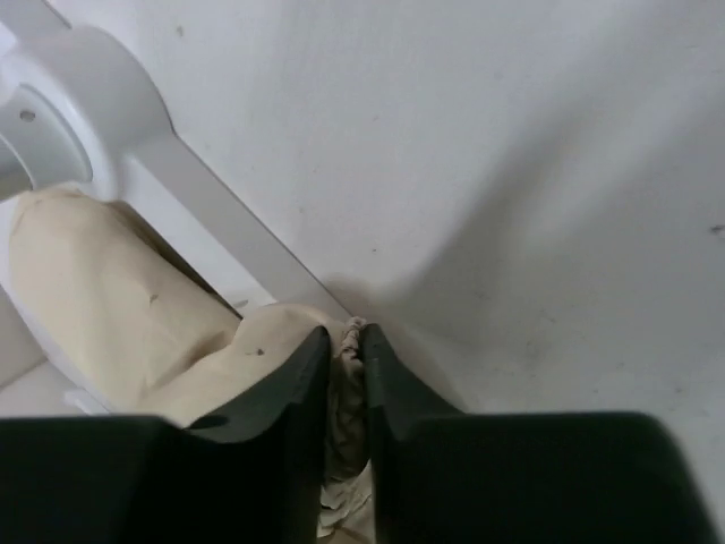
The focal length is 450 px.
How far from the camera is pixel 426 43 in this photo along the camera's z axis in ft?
0.309

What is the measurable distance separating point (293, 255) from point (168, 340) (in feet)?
0.214

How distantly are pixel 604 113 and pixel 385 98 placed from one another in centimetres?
4.8

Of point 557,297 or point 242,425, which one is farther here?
point 557,297

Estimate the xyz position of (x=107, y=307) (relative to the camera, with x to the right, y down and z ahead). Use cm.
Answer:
(-11.4, 1.4, 19.7)

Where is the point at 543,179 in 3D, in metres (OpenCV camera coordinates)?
(0.039, -0.021, 0.097)

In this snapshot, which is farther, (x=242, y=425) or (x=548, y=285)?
(x=548, y=285)

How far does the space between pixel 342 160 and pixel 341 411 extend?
7.1 centimetres

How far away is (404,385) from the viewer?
0.301 ft

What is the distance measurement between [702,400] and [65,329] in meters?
0.260

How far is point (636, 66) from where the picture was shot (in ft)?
0.252

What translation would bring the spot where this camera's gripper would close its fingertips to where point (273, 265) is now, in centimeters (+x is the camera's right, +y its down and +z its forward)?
(-2.7, -2.3, 0.9)

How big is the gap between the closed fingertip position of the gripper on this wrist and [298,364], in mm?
45

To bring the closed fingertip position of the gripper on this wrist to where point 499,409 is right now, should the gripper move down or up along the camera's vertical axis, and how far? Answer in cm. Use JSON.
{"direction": "down", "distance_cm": 2.7}

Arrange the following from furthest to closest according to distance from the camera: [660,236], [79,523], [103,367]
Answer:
[103,367] → [660,236] → [79,523]

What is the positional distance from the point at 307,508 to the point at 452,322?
74 mm

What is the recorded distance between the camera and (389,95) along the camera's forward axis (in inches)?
4.19

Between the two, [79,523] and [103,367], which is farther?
[103,367]

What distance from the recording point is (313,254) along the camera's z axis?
158 millimetres

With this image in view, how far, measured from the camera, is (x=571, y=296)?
0.111 meters

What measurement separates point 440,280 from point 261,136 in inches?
2.79

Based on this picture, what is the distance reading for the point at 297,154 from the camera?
0.445 feet

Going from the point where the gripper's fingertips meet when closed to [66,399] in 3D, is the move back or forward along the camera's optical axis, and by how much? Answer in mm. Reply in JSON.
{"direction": "forward", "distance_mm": 610}

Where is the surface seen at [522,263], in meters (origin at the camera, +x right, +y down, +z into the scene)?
(0.040, -0.003, 0.113)

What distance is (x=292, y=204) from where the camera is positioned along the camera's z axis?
0.150 m

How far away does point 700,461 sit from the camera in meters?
0.117

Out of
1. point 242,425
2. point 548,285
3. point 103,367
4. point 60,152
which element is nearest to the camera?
point 242,425
